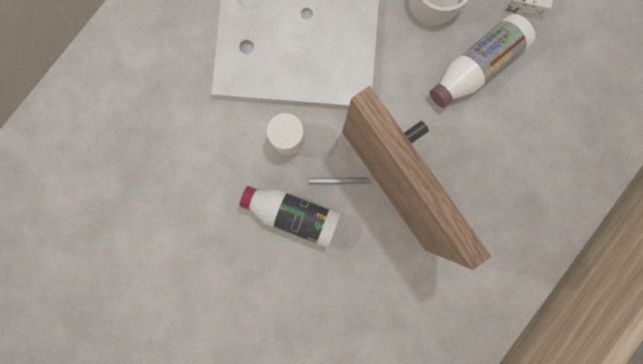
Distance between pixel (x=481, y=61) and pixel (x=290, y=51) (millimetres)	249 mm
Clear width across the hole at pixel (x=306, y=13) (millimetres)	17 mm
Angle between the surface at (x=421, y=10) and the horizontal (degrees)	88 deg
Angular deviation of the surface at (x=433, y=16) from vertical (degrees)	3 deg
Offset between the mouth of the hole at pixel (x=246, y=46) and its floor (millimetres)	13 mm
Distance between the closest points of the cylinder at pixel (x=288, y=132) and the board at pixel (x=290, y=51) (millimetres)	27 mm
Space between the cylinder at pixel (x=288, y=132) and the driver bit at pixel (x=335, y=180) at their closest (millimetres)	38 mm
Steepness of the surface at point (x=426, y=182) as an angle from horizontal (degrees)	0 deg
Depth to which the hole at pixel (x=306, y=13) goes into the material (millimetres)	9 mm
